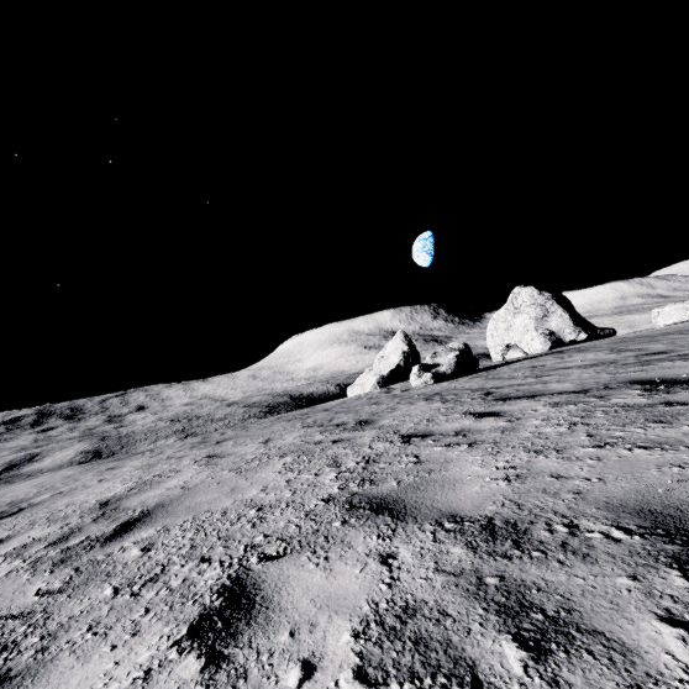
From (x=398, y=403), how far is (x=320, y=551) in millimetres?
7551

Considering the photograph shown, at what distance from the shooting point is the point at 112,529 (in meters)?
3.53

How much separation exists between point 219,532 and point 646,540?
97.4 inches

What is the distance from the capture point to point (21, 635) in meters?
1.90

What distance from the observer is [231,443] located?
8.26m

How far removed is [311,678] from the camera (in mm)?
1223

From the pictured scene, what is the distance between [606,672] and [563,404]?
4.04m

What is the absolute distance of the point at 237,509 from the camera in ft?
10.7

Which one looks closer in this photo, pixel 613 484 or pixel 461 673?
pixel 461 673

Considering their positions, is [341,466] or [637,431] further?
[341,466]

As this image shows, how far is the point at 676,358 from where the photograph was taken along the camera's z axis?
21.0 ft

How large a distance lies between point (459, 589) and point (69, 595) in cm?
228

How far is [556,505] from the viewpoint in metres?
2.04

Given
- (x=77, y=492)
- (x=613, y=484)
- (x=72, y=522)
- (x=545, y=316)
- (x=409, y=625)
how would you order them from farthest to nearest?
1. (x=545, y=316)
2. (x=77, y=492)
3. (x=72, y=522)
4. (x=613, y=484)
5. (x=409, y=625)

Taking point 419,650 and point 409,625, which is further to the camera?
point 409,625

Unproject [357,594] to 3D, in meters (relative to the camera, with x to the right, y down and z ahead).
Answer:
(0.05, 1.05, 1.63)

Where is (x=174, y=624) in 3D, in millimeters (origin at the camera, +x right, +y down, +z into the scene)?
(-761, 1261, 1708)

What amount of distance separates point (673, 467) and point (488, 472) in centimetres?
100

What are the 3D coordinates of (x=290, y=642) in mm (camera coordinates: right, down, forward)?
(-198, 1100, 1415)

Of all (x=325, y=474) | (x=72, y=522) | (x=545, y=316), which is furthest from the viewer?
(x=545, y=316)

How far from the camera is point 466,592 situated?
1490mm

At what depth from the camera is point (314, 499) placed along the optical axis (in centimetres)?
306

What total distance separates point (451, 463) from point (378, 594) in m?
1.77
